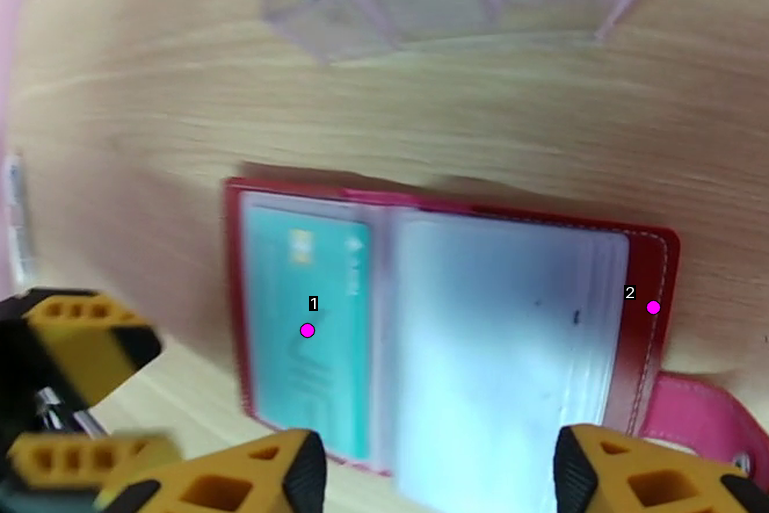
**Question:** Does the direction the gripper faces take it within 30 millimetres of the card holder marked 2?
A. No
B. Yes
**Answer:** A

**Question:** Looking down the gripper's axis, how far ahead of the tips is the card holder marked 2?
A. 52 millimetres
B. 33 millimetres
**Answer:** B

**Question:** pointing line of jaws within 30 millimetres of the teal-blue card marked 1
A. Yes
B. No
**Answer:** B

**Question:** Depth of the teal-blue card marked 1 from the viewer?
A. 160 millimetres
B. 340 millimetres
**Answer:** A

